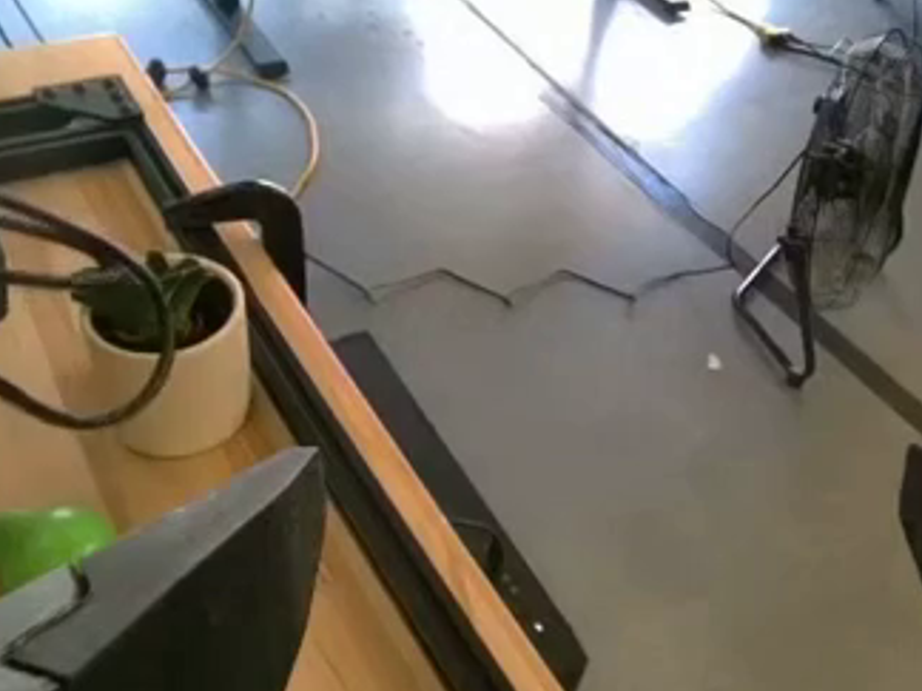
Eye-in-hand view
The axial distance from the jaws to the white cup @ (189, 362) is 30.0 cm.
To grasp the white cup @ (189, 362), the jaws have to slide left.
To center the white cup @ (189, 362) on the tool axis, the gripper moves 17.7 cm to the left and 11.5 cm down.
